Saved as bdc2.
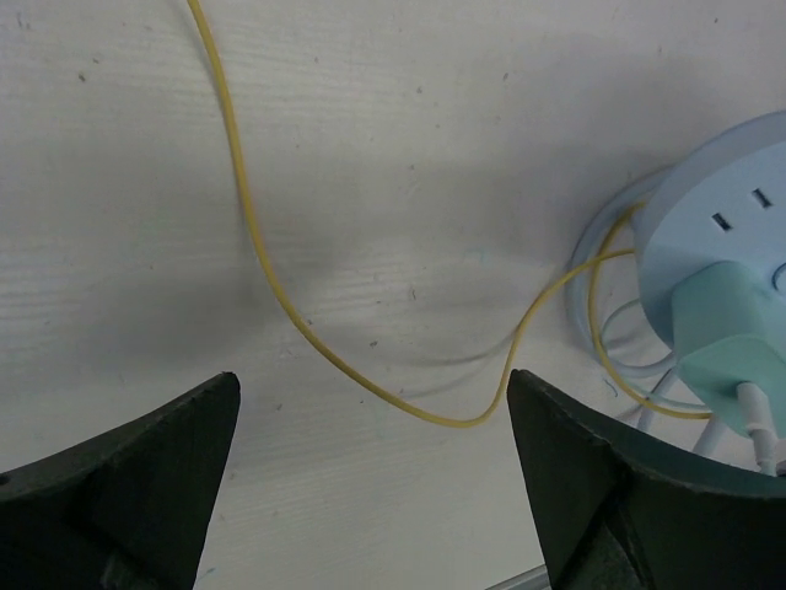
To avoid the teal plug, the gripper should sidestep left.
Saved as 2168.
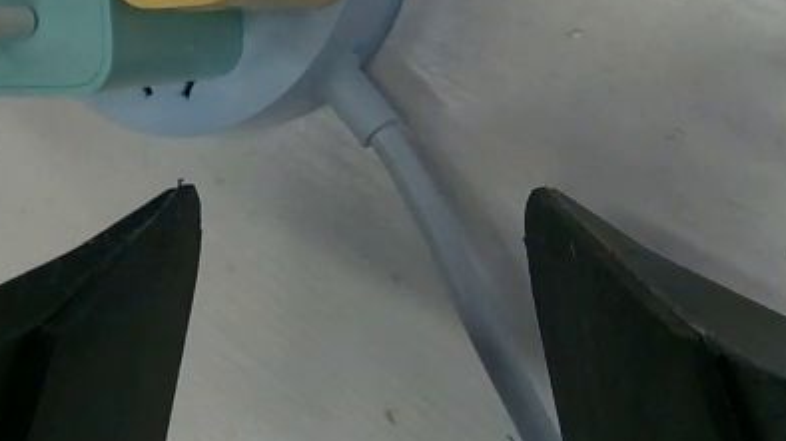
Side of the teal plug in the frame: left.
